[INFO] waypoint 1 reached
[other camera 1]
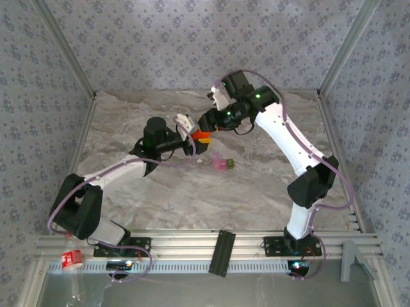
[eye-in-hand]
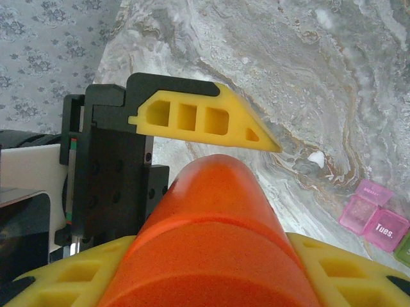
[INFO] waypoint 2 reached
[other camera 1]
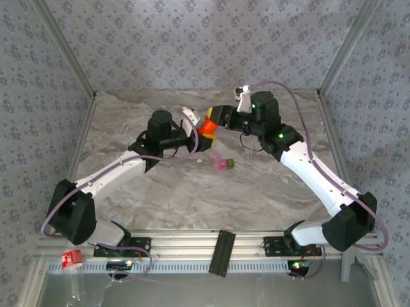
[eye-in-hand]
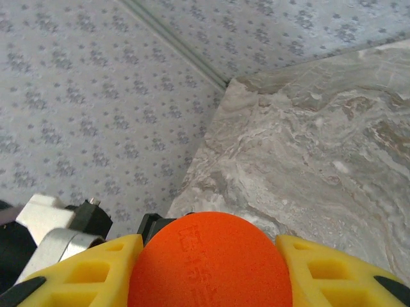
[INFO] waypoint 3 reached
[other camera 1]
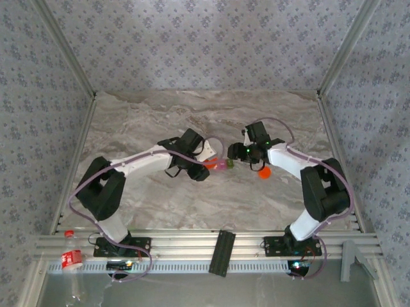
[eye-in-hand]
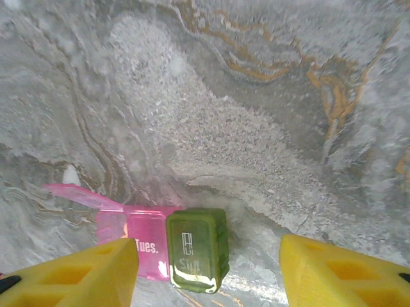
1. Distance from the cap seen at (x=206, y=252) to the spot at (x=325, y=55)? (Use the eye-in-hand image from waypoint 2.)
0.624 m
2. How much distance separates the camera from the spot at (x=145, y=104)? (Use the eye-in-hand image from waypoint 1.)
0.105 m
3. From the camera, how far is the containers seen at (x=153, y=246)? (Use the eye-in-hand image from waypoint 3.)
0.142 m
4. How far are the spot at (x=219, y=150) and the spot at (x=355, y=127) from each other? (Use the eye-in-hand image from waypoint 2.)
0.339 m
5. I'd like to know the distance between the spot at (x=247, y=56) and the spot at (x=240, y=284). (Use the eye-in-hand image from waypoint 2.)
0.714 m
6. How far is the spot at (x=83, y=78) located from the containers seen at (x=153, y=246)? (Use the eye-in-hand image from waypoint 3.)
0.141 m
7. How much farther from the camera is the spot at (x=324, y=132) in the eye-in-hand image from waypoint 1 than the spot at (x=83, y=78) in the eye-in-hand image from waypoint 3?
0.120 m
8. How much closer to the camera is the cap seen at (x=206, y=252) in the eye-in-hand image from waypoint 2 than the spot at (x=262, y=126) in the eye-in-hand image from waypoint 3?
0.061 m
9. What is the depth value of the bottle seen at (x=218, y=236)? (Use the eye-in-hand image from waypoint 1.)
0.058 m
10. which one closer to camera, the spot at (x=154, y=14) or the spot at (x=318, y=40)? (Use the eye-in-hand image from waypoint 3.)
the spot at (x=318, y=40)
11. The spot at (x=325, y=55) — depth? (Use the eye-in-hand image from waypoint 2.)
0.572 m
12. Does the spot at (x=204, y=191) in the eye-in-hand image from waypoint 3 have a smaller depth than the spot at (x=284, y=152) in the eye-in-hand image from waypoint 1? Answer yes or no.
yes
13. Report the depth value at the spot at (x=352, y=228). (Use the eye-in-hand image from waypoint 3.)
0.119 m
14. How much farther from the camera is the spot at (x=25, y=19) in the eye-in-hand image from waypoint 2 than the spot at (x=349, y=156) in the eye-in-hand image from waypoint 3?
0.439 m
